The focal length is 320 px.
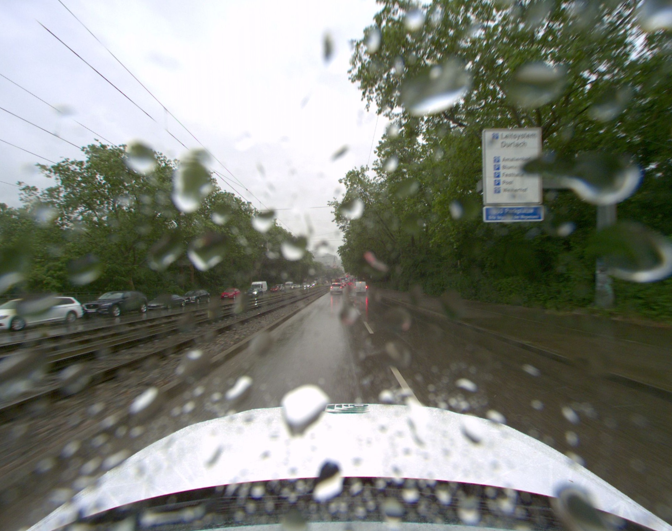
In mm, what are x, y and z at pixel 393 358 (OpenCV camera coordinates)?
(1133, 1832, 6232)

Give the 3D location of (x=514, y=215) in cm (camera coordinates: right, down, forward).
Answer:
(593, -161, 1064)

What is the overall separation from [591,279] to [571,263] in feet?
2.85

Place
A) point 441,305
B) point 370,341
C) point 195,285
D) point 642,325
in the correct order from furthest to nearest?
point 195,285, point 441,305, point 642,325, point 370,341

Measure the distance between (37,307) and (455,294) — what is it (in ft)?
81.3

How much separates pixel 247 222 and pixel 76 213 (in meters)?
25.4

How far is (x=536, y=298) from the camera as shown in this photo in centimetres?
1375

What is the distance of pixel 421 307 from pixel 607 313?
26.5ft

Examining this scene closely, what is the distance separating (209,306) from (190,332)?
1354 centimetres

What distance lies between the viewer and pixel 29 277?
76.6 ft

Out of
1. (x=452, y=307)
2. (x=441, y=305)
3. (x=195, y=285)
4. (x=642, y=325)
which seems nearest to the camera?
(x=642, y=325)

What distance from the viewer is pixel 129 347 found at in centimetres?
781

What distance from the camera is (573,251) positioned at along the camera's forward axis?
12390 millimetres

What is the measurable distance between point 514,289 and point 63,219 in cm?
3668

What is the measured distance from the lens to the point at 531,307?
13666 millimetres

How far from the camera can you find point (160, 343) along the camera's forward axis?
8197 mm

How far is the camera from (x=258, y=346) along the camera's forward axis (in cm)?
775

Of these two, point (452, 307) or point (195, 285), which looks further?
point (195, 285)

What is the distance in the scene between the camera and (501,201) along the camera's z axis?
10673 millimetres

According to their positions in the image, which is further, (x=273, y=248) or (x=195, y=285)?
(x=273, y=248)

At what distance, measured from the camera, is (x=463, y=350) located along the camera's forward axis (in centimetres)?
681

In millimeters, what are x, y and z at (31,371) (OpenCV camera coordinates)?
(-5126, 1761, 5294)

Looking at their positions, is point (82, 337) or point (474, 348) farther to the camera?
point (82, 337)
